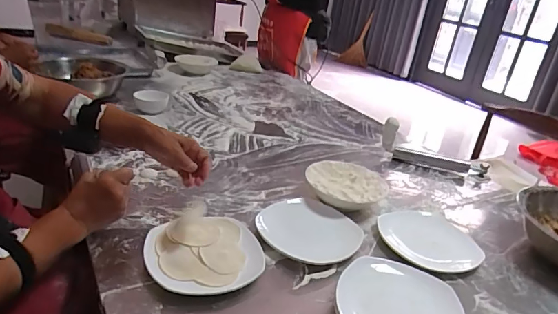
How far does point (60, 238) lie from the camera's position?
61.6 cm

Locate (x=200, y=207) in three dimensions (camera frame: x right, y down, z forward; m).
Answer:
(-0.146, 0.095, 0.774)

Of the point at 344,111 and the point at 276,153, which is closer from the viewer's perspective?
the point at 276,153

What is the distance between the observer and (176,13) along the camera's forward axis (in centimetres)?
201.6

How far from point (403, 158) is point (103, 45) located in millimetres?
1356

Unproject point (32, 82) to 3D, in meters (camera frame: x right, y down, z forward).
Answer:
(-0.440, -0.134, 0.741)

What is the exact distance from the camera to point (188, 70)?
161.5 cm

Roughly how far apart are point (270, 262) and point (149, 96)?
0.733 metres

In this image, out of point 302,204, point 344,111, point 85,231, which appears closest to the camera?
point 85,231

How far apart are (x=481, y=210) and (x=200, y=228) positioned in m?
0.627

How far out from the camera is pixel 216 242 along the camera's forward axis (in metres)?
0.676

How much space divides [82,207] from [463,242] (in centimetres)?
65.2

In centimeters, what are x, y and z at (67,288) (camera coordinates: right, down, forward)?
(-34.3, 21.4, 67.4)

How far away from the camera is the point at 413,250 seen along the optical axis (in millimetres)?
737

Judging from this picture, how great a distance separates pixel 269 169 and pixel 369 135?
45.1 cm

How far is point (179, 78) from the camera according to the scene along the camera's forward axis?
5.156ft

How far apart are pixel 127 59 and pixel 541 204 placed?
1.464 m

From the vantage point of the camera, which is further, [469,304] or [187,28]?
[187,28]

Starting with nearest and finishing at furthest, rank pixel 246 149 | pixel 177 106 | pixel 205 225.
pixel 205 225 → pixel 246 149 → pixel 177 106

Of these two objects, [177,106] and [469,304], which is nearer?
[469,304]

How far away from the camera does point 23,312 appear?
59.1 cm

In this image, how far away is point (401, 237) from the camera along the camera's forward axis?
767 mm

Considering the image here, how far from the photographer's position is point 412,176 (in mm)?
1045
